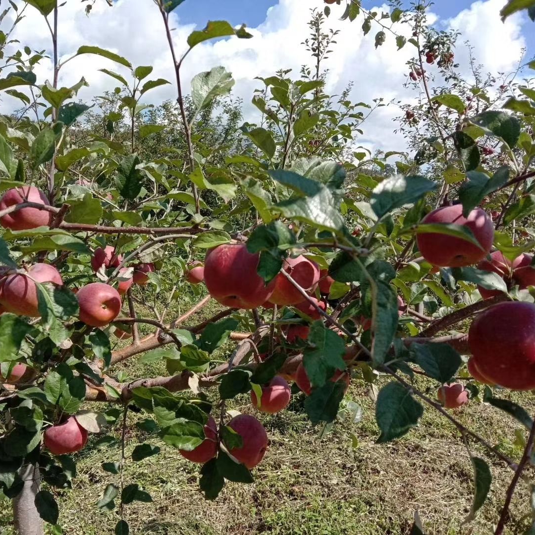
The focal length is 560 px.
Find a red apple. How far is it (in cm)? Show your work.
Pixel: (512, 345)
Opposite edges: (500, 303), (524, 389)
Size in the image = √((524 − 500)² + (389 − 303)²) = 89 px
True size ≈ 7.9 cm
Depth = focal length × true size ÷ size in the image = 560 × 7.9 ÷ 89 = 49.7 cm
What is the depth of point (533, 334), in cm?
48.0
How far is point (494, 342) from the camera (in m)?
0.496
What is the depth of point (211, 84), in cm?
66.4
